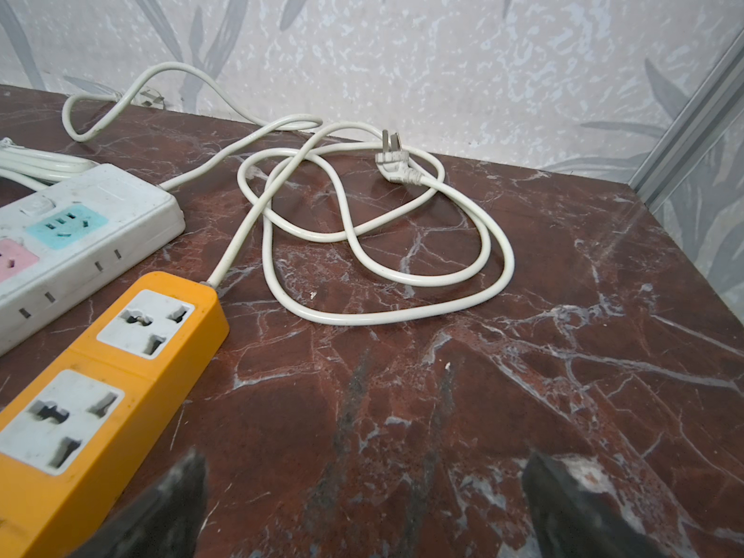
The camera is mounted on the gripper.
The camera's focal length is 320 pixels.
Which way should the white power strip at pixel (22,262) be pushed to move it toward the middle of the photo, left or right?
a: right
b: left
a

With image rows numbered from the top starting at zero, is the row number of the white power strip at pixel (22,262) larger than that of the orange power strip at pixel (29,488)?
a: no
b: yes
a

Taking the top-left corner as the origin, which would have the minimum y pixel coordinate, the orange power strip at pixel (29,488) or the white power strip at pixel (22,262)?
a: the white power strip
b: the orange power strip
a

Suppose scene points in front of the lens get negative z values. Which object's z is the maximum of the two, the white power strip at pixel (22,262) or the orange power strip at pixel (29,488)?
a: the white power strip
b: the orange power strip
b

